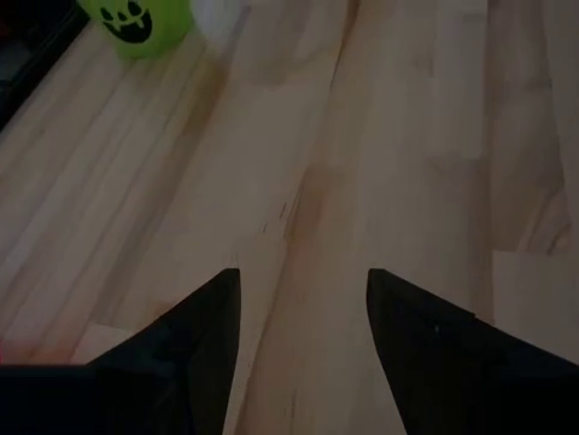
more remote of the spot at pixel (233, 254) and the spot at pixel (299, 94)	the spot at pixel (299, 94)
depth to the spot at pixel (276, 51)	43.7 cm
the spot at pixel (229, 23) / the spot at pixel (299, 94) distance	17.9 cm
